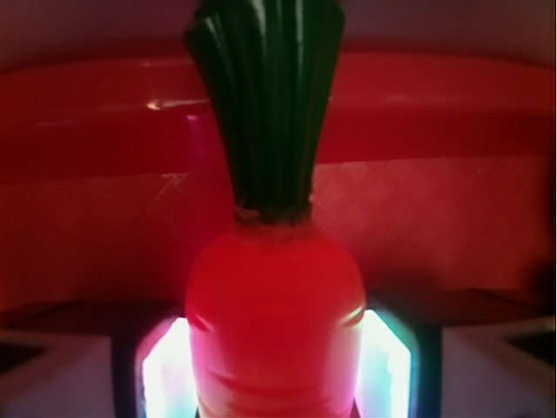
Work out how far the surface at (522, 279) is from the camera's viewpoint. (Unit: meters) approximately 0.086m
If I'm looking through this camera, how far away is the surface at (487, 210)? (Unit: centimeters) approximately 8.3cm
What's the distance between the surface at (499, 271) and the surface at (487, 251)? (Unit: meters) approximately 0.009m
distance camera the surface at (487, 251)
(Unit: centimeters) approximately 8.4cm
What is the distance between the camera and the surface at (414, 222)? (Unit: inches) approximately 3.2in
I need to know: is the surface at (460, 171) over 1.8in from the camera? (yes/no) yes
